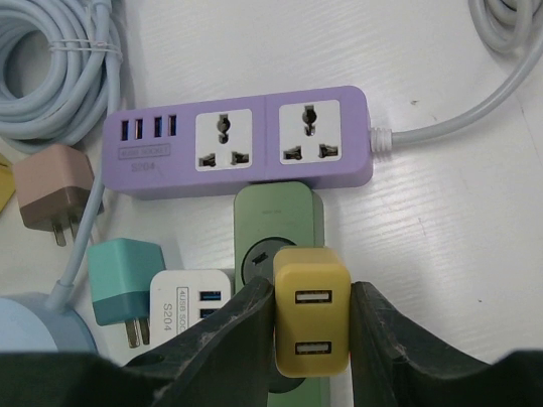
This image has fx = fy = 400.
**Which direction, as seen by the camera, would carry the purple power strip at 208,148 away from the teal USB plug at 123,264 rather than toward it: left or right? Format: JSON**
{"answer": "right"}

**If the yellow plug at 311,276 should be pushed toward the teal USB plug at 123,264, do the fingers go on its left or right side in the camera image? Format: JSON**
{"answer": "right"}

**Is the sign of range_to(the yellow plug at 311,276) minus range_to(the green power strip at 277,216) negative or positive? Format: JSON**
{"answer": "negative"}

**To avoid crossing, the arm entering from the image's right edge should take which object, the purple power strip at 208,148 or the yellow plug at 311,276? Format: JSON**
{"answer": "the yellow plug"}

**With a gradient filter shading the lower part of the frame, which of the yellow plug at 311,276 or the purple power strip at 208,148 receives heavier shading? Format: JSON**
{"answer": "the yellow plug"}

